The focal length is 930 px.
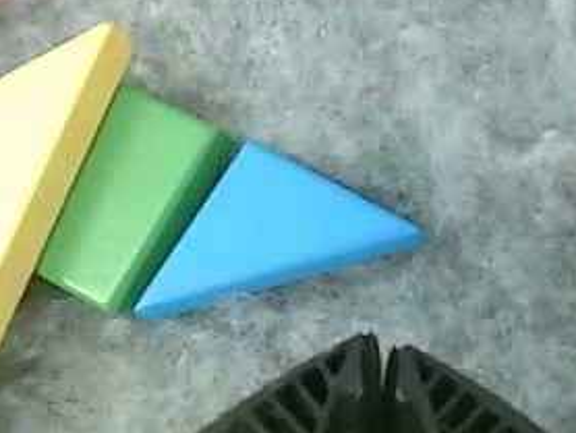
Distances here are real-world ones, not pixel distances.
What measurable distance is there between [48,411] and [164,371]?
2.1 centimetres

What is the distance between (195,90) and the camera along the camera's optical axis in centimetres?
17.5

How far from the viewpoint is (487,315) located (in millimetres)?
147

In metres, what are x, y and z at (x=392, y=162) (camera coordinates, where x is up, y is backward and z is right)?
(0.009, -0.159, 0.018)

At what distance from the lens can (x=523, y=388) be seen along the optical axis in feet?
0.47

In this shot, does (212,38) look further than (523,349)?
Yes

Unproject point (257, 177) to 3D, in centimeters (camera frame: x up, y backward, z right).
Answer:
(0.6, -15.7, -0.5)

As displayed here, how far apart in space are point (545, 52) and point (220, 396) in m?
0.08

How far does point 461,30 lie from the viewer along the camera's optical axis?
16.1 centimetres

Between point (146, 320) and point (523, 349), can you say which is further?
point (146, 320)

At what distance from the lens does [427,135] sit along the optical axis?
15.8cm

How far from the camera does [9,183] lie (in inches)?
6.15

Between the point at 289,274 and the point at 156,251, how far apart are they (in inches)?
0.88

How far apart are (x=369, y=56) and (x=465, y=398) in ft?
0.24

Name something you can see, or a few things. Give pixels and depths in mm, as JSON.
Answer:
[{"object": "blue triangle", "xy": [268, 228], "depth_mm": 151}]

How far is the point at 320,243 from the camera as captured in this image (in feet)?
0.48

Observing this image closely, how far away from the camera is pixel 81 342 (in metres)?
0.17
